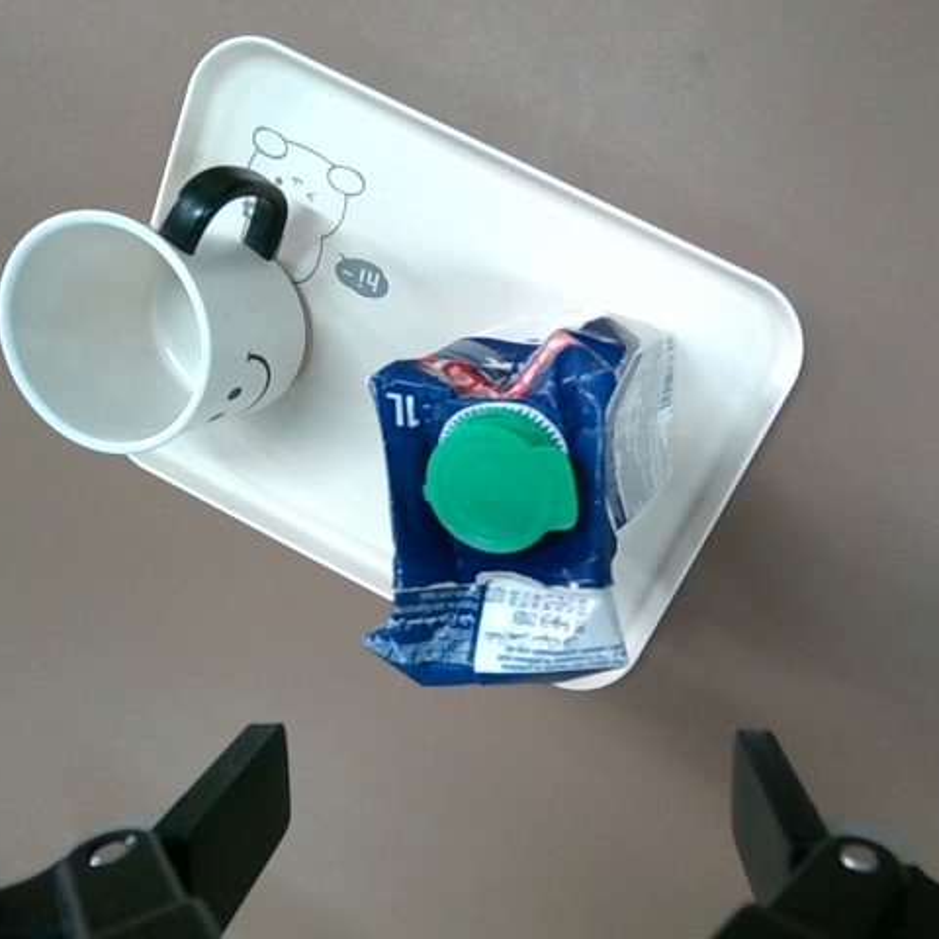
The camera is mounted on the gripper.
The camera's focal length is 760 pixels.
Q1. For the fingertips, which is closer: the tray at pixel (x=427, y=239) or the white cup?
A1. Should be the tray.

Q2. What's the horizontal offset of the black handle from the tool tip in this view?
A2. 0.124 meters left, approximately.

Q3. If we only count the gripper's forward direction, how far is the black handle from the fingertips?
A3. The black handle is 0.152 meters ahead.

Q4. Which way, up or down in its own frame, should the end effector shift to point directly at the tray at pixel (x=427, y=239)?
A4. You'd move up.

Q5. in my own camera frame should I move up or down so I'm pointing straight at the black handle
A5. Up, toward the black handle.

